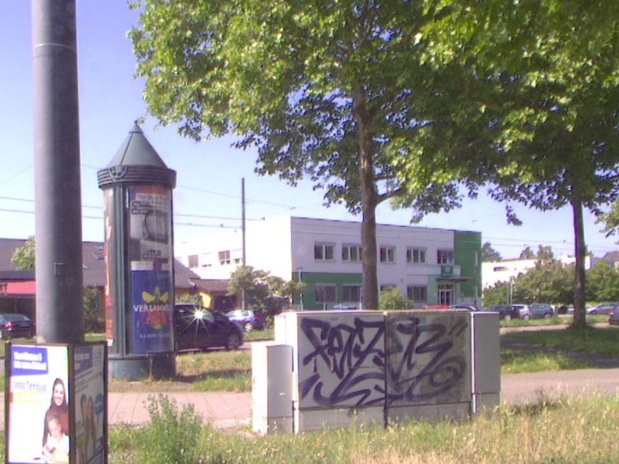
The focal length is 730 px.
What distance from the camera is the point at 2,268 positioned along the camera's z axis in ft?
174

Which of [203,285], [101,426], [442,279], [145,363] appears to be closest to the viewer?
[101,426]

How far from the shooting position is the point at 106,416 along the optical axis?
190 inches

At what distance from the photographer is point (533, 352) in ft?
69.8

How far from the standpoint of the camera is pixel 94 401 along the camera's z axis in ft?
15.1

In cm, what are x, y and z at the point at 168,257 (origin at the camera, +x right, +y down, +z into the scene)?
(-306, 53, 1562)

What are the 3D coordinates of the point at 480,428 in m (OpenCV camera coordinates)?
(1.72, 1.92, 7.43)

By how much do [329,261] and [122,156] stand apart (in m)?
55.0

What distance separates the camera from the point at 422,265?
7923 cm

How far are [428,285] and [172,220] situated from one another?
215ft

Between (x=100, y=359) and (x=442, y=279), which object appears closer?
(x=100, y=359)

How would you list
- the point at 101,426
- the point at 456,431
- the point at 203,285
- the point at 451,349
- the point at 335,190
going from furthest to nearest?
the point at 203,285 > the point at 335,190 > the point at 451,349 > the point at 456,431 > the point at 101,426

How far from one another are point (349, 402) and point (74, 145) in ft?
16.6

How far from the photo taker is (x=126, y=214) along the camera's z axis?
1520cm

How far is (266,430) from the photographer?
27.2 feet

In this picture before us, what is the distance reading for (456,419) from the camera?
911 centimetres

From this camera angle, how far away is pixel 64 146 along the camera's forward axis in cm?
461

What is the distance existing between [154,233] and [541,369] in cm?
901

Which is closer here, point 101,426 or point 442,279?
point 101,426

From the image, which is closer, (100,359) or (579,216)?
(100,359)

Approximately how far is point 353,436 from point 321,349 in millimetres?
1304

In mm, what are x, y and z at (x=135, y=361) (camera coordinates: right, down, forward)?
(-3640, 2596, 14885)

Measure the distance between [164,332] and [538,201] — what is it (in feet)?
39.0
